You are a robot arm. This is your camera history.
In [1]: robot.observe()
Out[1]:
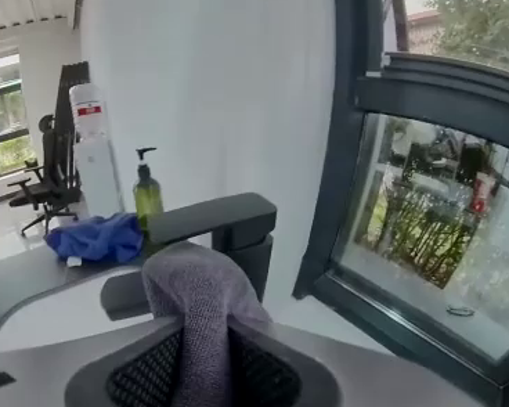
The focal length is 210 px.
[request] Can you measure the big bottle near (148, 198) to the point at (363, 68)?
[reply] Approximately 21.3 in
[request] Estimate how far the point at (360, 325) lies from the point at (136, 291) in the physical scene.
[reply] Approximately 27.2 in
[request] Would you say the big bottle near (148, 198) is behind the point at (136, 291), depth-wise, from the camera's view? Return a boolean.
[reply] True
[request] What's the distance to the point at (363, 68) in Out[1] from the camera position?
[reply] Approximately 16.2 in
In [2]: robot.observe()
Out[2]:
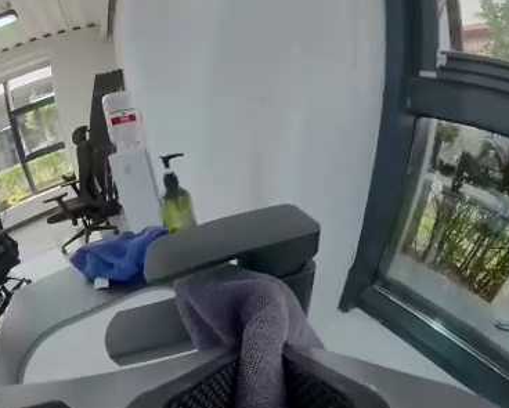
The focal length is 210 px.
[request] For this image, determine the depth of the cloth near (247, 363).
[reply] Approximately 3.0 in
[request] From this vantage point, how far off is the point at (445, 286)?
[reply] Approximately 17.8 in
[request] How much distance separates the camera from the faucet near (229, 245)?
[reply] Approximately 4.3 in
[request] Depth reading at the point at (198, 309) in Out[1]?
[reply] Approximately 3.5 in
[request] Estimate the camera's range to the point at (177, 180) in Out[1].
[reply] Approximately 24.3 in
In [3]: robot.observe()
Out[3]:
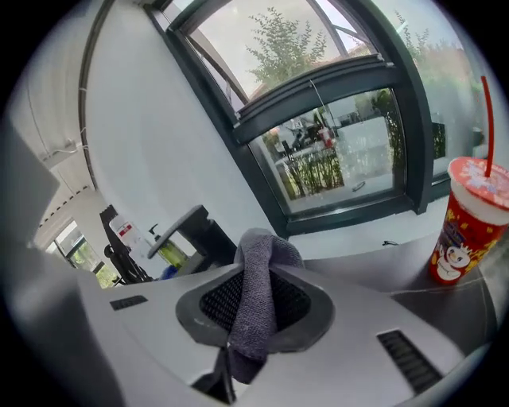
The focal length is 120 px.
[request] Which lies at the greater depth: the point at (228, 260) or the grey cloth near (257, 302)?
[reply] The point at (228, 260)
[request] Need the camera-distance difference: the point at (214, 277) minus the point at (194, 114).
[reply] Approximately -11.0 in
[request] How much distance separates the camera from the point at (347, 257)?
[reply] Approximately 6.1 in
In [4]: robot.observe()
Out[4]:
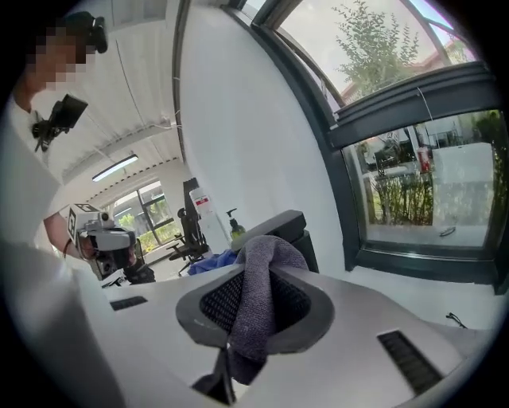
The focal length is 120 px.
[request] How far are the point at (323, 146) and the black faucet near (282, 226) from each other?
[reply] Approximately 16.8 in
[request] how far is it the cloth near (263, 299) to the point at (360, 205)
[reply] Approximately 25.8 in
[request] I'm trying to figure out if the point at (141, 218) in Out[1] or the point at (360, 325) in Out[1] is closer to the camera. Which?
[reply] The point at (141, 218) in Out[1]
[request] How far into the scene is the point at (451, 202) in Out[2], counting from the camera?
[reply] Approximately 16.4 in
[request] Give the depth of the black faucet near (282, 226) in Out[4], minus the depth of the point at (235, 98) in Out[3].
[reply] -11.2 in
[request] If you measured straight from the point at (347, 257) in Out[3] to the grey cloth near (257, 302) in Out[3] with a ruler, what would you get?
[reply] Approximately 6.4 in
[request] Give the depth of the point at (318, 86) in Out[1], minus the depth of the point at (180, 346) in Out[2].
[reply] 11.2 in
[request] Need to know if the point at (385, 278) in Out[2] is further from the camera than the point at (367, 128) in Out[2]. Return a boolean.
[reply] True
